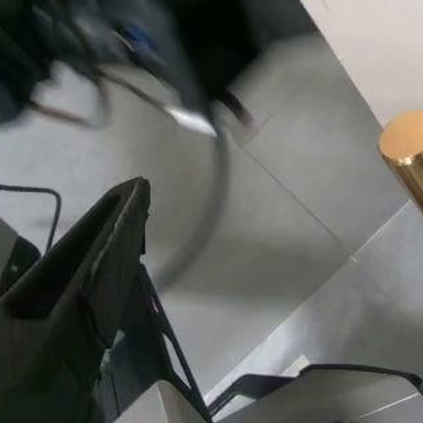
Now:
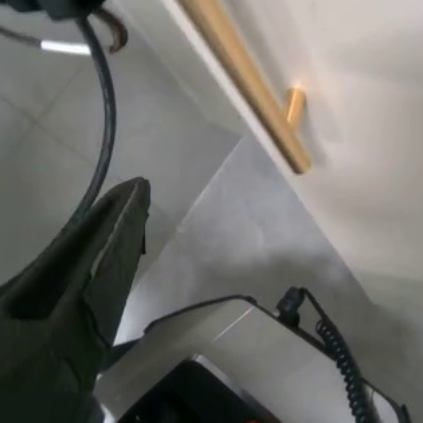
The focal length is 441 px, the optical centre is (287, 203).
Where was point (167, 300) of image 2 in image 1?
[328, 330]
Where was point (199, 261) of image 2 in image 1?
[368, 298]
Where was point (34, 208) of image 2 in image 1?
[227, 226]
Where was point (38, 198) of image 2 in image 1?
[232, 217]
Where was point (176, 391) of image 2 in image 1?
out of view
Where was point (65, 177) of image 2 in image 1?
[258, 202]
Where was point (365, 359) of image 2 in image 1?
out of view
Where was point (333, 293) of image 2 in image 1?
out of view
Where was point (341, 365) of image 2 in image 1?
out of view
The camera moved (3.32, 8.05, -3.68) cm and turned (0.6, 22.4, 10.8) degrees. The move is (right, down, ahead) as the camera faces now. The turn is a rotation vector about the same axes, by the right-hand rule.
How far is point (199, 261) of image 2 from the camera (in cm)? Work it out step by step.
Match in image 1: (368, 298)
Lens distortion: small
Corrected for the turn = (368, 298) rotated by (-0.6, -22.4, -10.8) degrees = (211, 302)
Shift in y = 302 − 261 = 41 px
Pixels from centre = 302 − 203 = 99 px
Depth = (focal length × move down − pixels from centre × move ahead) / shift = (441 × 8.05 − 99 × (-3.68)) / 41 = (3550.05 − (-364.32)) / 41 = 3914.37 / 41 = 95.5 cm
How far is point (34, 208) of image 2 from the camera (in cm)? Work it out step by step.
Match in image 1: (227, 226)
Lens distortion: small
Corrected for the turn = (227, 226) rotated by (-0.6, -22.4, -10.8) degrees = (39, 265)
Shift in y = 265 − 208 = 57 px
Pixels from centre = 265 − 203 = 62 px
Depth = (focal length × move down − pixels from centre × move ahead) / shift = (441 × 8.05 − 62 × (-3.68)) / 57 = (3550.05 − (-228.16)) / 57 = 3778.21 / 57 = 66.3 cm
